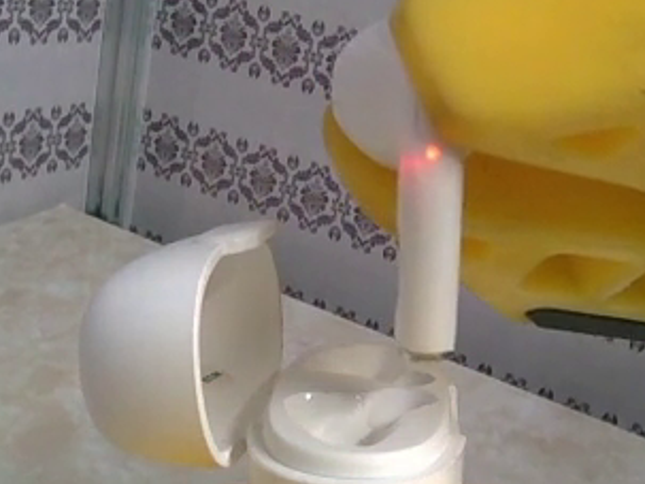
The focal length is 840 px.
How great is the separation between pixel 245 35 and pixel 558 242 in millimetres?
765

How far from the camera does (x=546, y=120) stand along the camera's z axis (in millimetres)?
68

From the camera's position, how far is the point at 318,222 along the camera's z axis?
2.727 ft

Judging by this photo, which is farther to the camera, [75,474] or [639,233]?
[75,474]

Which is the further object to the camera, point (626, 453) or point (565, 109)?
point (626, 453)

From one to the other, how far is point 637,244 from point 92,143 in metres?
0.862

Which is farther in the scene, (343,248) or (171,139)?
(171,139)

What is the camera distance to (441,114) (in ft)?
0.237

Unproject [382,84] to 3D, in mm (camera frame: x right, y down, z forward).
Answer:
(6, -15, 78)

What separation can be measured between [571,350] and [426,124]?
71.0 cm

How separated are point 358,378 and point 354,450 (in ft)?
0.040

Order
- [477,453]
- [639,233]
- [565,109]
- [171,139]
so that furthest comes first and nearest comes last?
[171,139] > [477,453] > [639,233] > [565,109]

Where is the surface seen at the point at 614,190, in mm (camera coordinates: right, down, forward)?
(31, -5, 89)

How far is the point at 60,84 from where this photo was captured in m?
0.832

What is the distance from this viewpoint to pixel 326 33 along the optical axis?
2.557 ft

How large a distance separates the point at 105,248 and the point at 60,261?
5.4 centimetres

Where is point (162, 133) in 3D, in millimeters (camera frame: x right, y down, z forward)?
(-168, -115, 891)

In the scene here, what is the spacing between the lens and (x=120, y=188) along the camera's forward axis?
3.005 feet

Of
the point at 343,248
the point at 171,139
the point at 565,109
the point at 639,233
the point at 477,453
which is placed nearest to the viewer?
the point at 565,109

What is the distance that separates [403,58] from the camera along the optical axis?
7.5cm

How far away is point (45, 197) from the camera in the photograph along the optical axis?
0.864m

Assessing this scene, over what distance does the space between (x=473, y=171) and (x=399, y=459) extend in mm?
29

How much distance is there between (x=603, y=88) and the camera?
6.6cm
